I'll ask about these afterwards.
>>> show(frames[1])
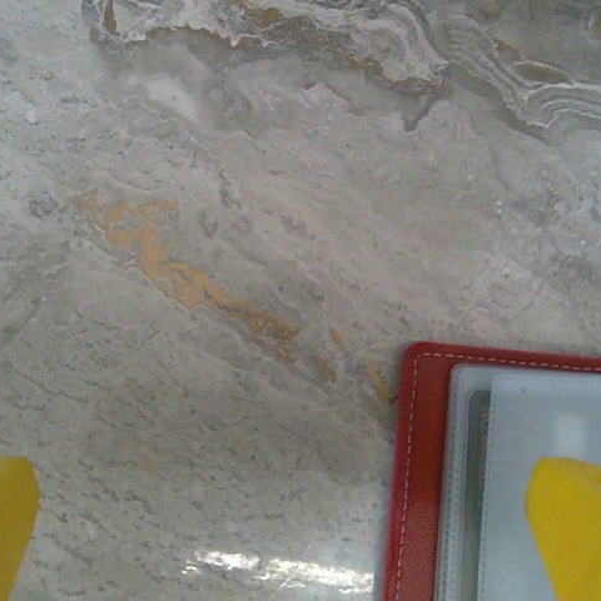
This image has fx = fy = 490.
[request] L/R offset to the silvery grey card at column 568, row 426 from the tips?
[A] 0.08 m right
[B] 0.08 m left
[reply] [A]
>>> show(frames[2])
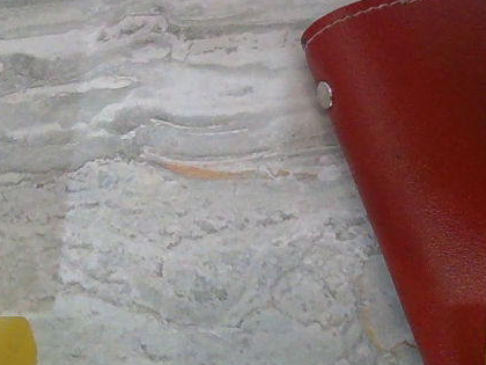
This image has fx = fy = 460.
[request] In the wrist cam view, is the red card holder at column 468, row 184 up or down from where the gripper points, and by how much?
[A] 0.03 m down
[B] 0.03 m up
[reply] [B]
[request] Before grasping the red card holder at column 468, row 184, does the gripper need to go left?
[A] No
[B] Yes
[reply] [A]
